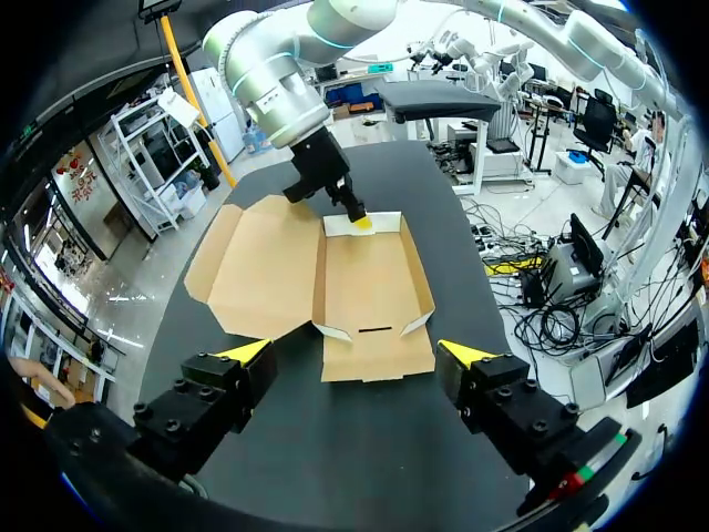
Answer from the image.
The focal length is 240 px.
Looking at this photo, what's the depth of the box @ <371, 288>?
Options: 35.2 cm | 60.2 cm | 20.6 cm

35.2 cm

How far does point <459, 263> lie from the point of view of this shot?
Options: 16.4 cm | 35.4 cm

35.4 cm

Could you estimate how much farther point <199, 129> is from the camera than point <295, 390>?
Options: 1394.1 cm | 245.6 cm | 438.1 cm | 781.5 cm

245.6 cm

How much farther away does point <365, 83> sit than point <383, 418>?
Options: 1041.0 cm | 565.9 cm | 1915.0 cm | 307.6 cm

307.6 cm

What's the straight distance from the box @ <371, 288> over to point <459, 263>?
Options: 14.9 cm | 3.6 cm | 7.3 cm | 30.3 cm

14.9 cm

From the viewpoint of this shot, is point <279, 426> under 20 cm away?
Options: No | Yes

No

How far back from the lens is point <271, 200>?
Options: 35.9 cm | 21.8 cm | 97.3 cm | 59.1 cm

35.9 cm

